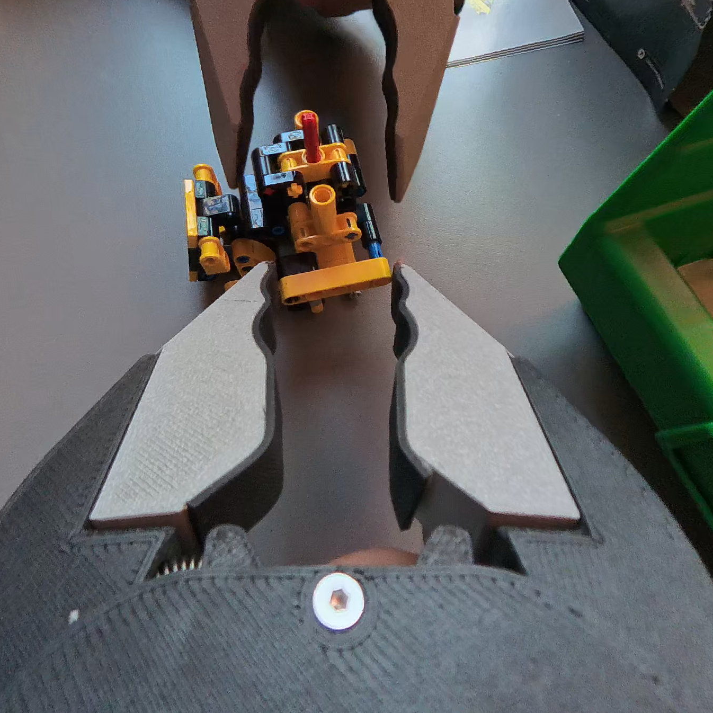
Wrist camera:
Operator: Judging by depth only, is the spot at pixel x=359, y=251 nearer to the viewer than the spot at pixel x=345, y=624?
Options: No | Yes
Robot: No
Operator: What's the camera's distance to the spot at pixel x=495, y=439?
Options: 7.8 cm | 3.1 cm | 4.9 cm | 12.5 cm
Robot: 7.8 cm
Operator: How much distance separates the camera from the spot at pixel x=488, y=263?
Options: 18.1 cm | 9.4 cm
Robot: 18.1 cm
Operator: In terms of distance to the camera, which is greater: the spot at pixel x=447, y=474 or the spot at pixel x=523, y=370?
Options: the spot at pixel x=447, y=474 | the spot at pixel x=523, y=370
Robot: the spot at pixel x=523, y=370
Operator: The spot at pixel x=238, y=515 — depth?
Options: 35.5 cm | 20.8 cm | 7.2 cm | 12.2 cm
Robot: 7.2 cm
